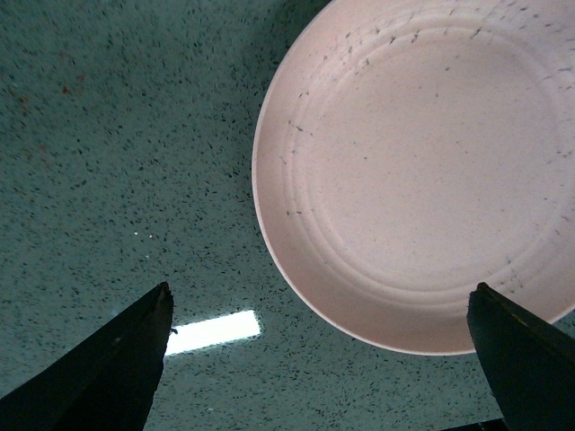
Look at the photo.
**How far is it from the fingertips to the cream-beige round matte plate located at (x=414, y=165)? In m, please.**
Approx. 0.150m

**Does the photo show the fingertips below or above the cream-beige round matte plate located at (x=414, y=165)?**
Below

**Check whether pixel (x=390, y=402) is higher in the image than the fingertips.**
No

